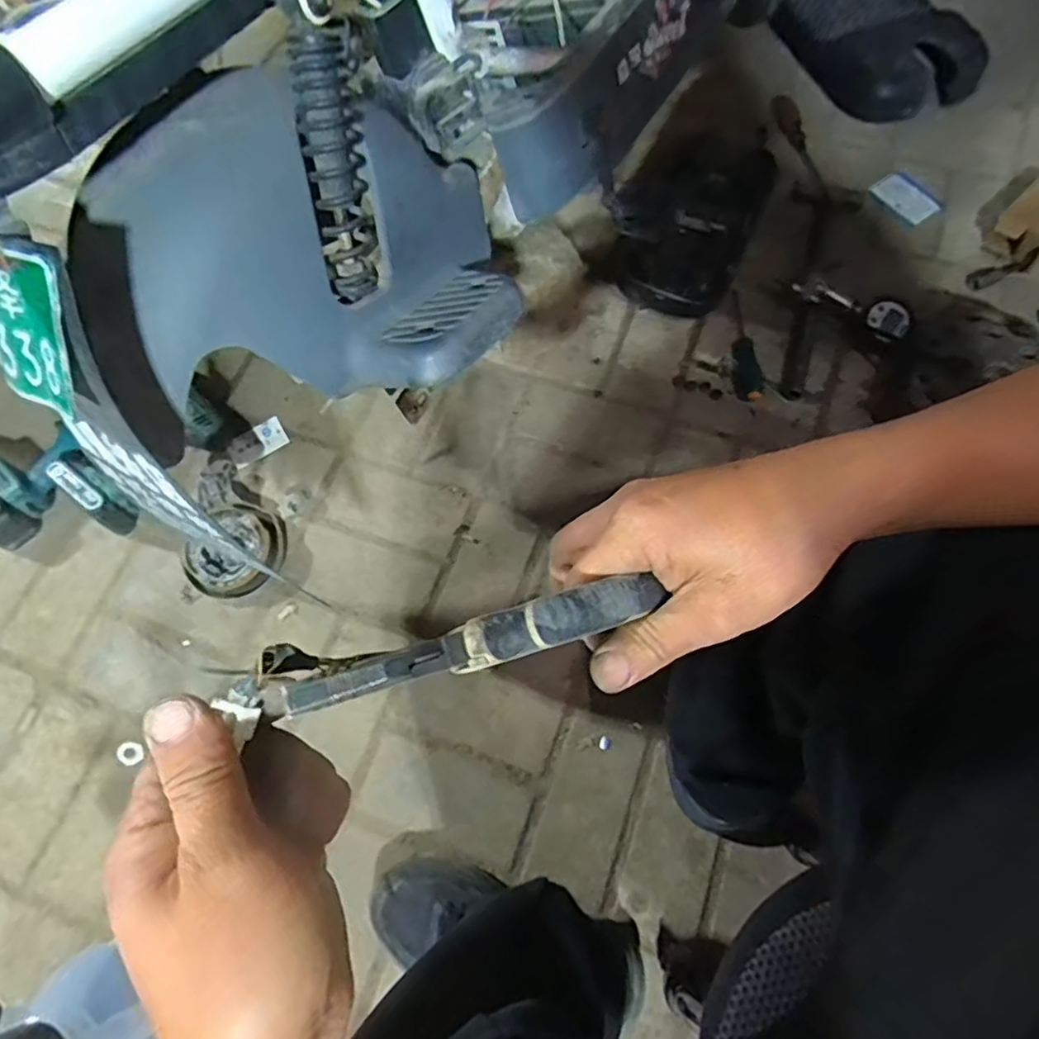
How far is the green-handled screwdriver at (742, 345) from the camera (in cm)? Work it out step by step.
Opposite edges: (737, 290), (737, 398)
Real size across the line of sight ≈ 15.2 cm
Size in pixels = 398 - 290 = 108 px
Focal length ≈ 640 px
Depth = focal length * real size / size in pixels = 640 * 15.2 / 108 = 90.1 cm
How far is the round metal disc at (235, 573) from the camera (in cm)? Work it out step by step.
Opposite edges: (182, 551), (287, 551)
Real size across the line of sight ≈ 13.2 cm
Size in pixels = 287 - 182 = 105 px
Depth = focal length * real size / size in pixels = 640 * 13.2 / 105 = 80.5 cm
